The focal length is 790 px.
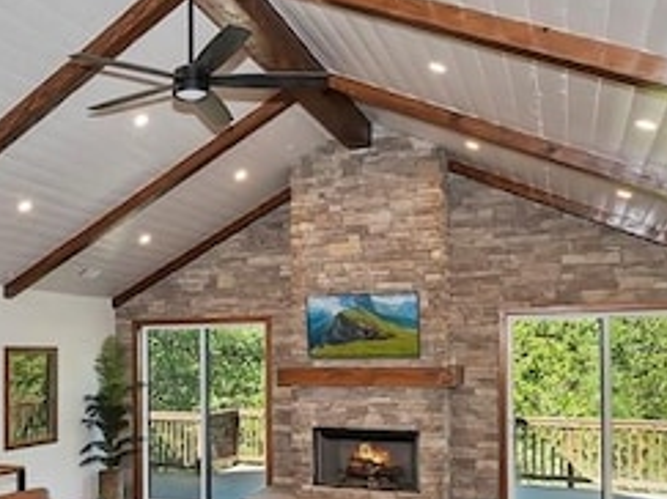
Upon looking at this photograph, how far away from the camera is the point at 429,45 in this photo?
4.98 metres

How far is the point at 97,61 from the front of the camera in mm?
3990

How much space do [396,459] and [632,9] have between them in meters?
5.58

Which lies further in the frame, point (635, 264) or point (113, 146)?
point (635, 264)

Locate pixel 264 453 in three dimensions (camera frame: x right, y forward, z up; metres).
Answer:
(-0.87, 9.78, -2.57)

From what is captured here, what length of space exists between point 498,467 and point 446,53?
4985 millimetres

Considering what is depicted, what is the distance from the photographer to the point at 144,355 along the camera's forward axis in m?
10.4

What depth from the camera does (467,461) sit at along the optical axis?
8.65 m

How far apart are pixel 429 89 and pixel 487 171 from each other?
2.84m

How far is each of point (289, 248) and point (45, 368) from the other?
10.8 ft

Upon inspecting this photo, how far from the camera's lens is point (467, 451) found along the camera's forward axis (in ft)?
28.4

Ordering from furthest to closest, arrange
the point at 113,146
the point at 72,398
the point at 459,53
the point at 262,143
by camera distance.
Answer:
the point at 72,398, the point at 262,143, the point at 113,146, the point at 459,53

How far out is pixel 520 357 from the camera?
8813mm

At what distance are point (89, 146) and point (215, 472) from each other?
509cm

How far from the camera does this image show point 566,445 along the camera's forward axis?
8.61 meters

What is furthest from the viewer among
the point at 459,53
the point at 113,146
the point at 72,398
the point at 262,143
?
the point at 72,398

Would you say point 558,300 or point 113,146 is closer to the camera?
point 113,146

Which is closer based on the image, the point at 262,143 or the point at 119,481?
the point at 262,143

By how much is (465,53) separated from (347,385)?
4196 millimetres

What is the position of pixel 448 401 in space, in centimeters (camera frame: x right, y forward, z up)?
(112, 854, -161)

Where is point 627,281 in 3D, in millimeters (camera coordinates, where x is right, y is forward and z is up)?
(2704, 8529, -374)

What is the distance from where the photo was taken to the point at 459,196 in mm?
9112

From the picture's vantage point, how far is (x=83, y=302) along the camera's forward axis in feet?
32.1
